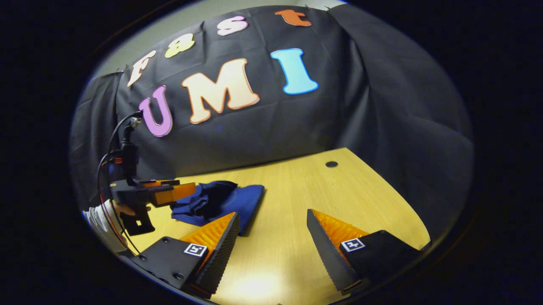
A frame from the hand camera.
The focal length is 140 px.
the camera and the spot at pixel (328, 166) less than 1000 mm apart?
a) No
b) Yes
b

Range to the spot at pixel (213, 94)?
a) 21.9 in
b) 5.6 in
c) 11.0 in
a

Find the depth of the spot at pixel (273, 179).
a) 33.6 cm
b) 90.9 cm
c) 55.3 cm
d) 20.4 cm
c

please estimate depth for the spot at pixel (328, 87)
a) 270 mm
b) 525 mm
b

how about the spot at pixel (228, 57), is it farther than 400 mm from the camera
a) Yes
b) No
a

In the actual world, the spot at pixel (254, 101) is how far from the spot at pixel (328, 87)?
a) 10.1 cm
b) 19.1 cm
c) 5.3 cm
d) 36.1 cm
d

